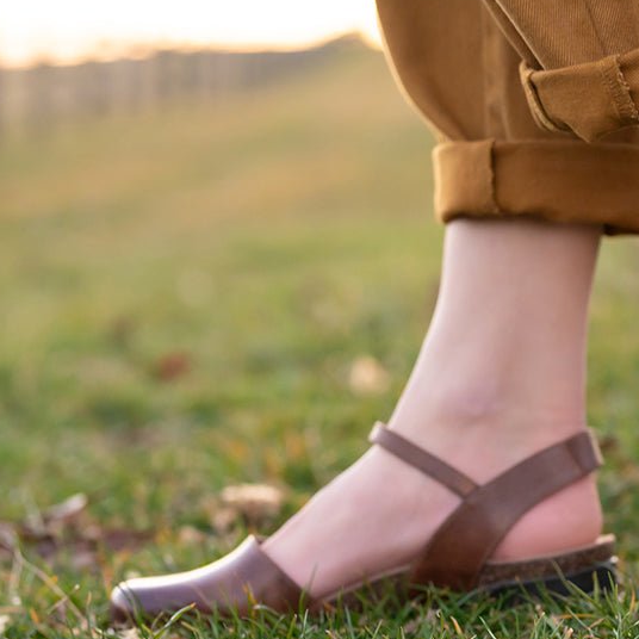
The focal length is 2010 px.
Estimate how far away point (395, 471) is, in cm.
106.7
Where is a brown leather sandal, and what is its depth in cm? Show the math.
Pixel: (430, 566)
Opposite edges: (110, 609), (612, 535)
Span in the image = √((612 − 110)² + (609 − 535)²) = 507 px
Real span ≈ 26.7 cm
Depth = focal length × real span / span in the image = 2010 × 26.7 / 507 = 105.9 cm
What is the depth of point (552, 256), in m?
1.06
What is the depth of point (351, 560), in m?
1.05
